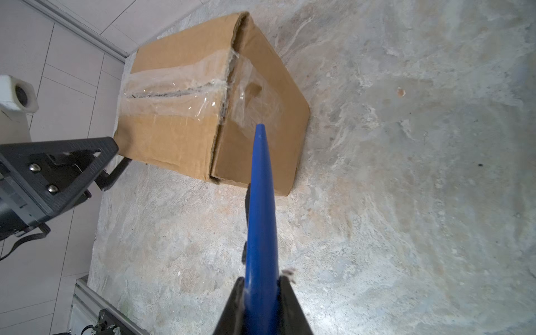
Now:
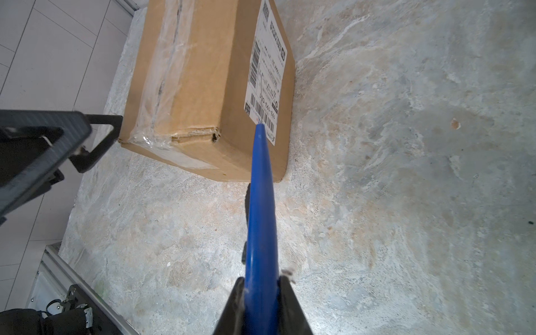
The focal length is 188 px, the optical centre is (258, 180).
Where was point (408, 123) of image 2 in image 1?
[360, 101]
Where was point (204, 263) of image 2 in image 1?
[208, 266]
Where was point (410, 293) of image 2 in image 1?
[387, 253]
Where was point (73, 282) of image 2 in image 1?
[101, 307]
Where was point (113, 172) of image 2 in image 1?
[124, 201]
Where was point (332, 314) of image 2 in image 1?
[323, 288]
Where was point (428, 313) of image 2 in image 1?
[405, 269]
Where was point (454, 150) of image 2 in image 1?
[404, 115]
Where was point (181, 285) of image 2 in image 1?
[192, 290]
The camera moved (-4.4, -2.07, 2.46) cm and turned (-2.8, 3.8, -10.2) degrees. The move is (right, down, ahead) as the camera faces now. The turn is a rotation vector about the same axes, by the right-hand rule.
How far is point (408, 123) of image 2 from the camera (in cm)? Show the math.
In image 1: (360, 101)
Lens distortion: small
With the camera's turn undone = (360, 101) rotated by (2.8, -3.8, 10.2) degrees = (359, 111)
Disparity in x = 359 - 408 = -49 px
Pixels from centre = 359 - 258 = 101 px
Depth = (focal length × move right - pixels from centre × move ahead) / disparity = (188 × (-4.4) - 101 × 2.46) / (-49) = (-827.2 - 248.46) / (-49) = -1075.66 / (-49) = 22.0 cm
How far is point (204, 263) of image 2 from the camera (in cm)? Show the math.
In image 1: (208, 266)
Lens distortion: small, but non-square pixels can throw off triangulation
Depth ≈ 30.7 cm
